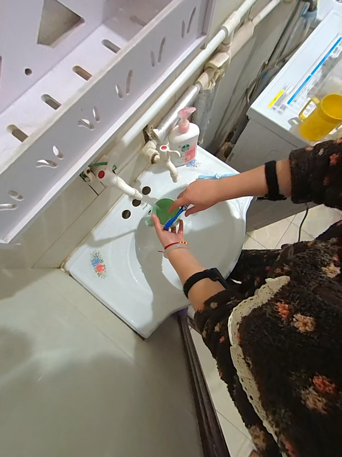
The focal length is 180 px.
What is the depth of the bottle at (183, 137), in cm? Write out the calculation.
Edge pixels: (187, 107), (177, 167)
Real size ≈ 18.4 cm
Apparent size = √((187 − 177)² + (167 − 107)²) = 61 px
Depth = focal length × real size ÷ apparent size = 180 × 18.4 ÷ 61 = 54.3 cm
